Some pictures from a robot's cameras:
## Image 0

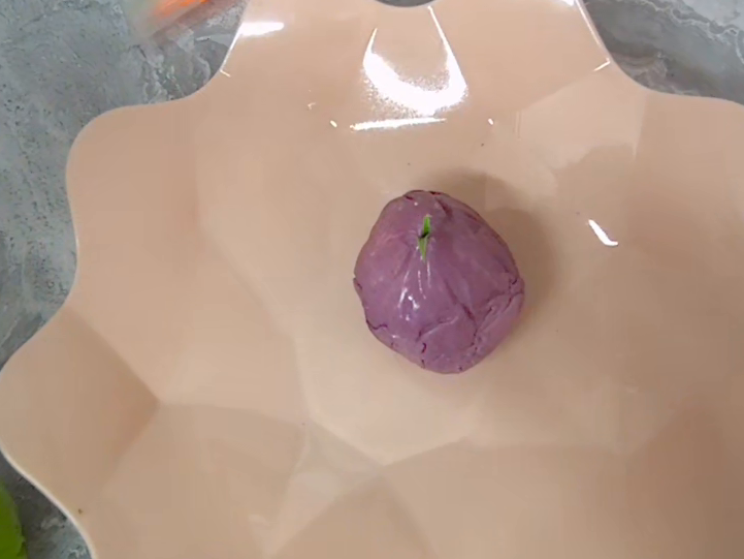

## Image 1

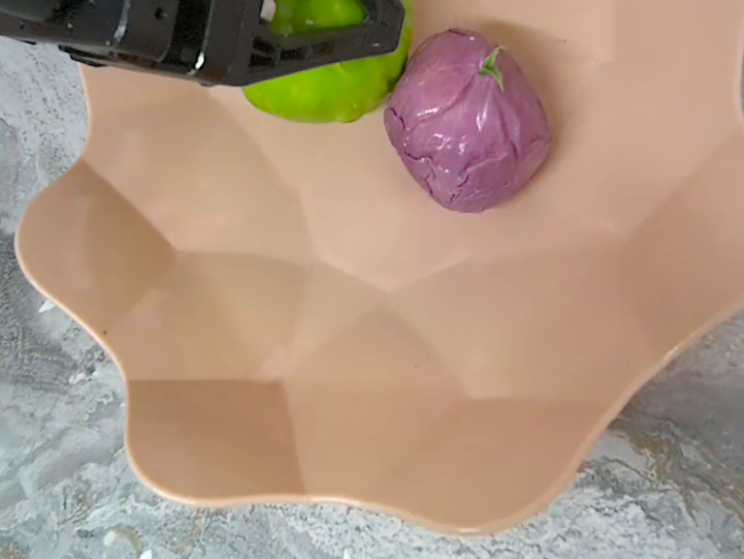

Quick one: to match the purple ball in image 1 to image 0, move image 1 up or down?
down

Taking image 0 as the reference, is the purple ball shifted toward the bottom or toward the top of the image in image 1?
toward the top

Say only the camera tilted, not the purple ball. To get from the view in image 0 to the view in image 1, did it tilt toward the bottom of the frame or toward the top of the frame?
toward the bottom of the frame

